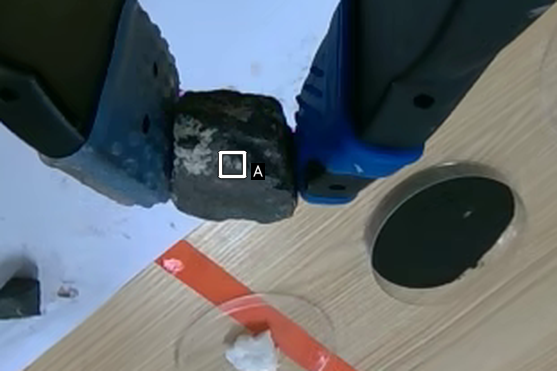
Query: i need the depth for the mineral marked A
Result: 13.7 centimeters
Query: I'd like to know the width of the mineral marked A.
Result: 2.4 centimeters
